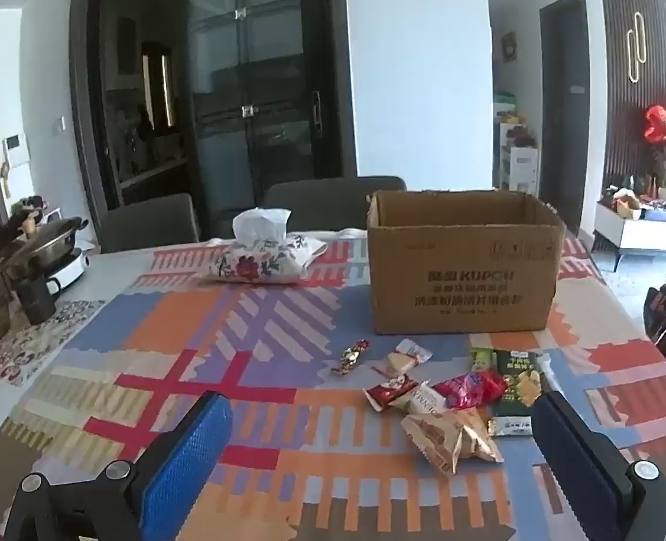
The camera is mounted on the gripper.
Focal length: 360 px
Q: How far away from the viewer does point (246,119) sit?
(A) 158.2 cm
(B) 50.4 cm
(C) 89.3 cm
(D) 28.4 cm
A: (A)
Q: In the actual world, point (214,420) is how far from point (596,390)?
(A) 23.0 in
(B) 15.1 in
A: (B)
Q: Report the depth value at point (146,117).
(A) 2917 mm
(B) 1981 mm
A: (A)
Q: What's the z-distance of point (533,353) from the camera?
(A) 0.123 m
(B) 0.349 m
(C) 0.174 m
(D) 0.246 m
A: (B)
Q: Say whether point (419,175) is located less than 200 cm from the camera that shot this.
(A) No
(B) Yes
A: (B)
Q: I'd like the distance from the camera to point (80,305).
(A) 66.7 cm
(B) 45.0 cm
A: (A)
